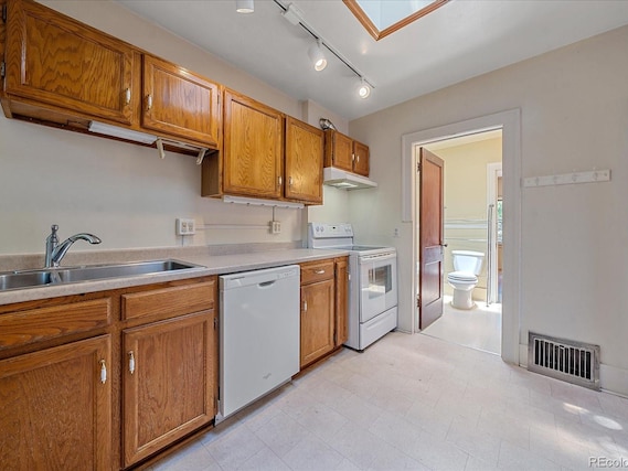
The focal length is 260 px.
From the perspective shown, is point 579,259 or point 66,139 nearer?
point 66,139

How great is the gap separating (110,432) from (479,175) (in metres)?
4.75

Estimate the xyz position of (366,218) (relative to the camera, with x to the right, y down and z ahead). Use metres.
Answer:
(0.62, -0.20, 3.08)

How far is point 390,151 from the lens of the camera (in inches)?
113

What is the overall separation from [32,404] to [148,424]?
45 centimetres

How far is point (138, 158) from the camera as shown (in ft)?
5.33

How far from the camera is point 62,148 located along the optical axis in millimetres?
1364

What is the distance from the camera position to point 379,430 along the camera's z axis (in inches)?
56.6

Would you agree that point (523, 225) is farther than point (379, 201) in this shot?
No

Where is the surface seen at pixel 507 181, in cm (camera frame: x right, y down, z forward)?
(160, -45, 219)

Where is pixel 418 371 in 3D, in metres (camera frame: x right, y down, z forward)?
(0.81, 1.06, 2.04)

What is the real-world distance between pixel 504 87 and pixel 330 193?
1768 millimetres

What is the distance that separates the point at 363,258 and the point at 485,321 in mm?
1923

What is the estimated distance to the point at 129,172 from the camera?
1589 mm

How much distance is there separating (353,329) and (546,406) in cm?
131

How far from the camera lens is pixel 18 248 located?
1.24 m

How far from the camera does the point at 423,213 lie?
111 inches

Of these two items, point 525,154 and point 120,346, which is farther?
point 525,154

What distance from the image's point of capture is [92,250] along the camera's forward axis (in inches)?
56.2

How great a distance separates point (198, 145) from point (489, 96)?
2430 mm

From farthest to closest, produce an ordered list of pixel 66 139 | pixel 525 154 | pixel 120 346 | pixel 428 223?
pixel 428 223, pixel 525 154, pixel 66 139, pixel 120 346

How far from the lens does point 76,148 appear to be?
1405 millimetres

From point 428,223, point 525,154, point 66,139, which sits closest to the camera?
point 66,139
